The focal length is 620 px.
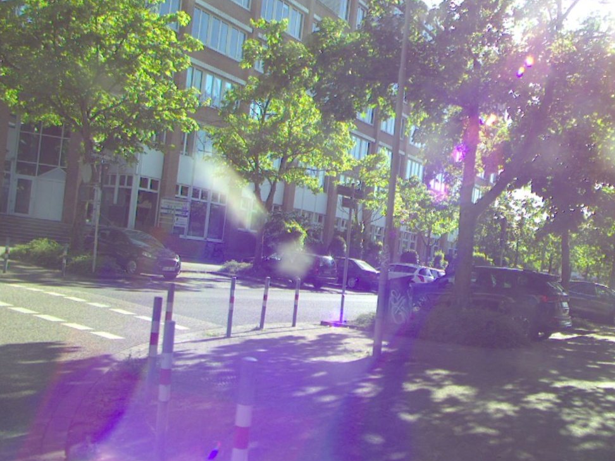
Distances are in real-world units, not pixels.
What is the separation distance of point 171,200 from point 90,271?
54.7 ft

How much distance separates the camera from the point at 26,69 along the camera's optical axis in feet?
54.2

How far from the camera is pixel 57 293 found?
1322 cm

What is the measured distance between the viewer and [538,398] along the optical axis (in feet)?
22.2

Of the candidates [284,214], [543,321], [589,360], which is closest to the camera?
[589,360]

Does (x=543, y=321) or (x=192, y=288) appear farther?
(x=192, y=288)

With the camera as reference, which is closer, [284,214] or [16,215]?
[16,215]

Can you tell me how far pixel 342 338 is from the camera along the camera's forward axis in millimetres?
10848

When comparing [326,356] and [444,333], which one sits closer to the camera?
[326,356]

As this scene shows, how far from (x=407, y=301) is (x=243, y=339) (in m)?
2.67

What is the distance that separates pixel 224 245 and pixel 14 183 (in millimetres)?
12290

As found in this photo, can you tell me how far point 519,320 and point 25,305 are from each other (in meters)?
9.79

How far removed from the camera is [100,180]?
18.4 meters

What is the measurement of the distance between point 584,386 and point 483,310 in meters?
4.09

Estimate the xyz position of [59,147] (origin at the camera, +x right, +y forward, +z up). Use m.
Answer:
(-13.91, 37.29, 4.46)

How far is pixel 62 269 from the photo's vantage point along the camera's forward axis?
19.1 metres

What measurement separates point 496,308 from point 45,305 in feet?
29.8

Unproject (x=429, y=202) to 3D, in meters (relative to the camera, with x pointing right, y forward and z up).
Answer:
(7.66, 38.60, 1.69)

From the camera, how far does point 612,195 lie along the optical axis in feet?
57.3

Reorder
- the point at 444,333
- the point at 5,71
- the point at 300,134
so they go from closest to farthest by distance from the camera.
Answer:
the point at 444,333
the point at 5,71
the point at 300,134

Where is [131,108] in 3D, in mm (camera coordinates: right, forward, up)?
(-5331, 20102, 3600)

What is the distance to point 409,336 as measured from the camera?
1153 cm

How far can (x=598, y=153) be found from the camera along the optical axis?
46.1 ft
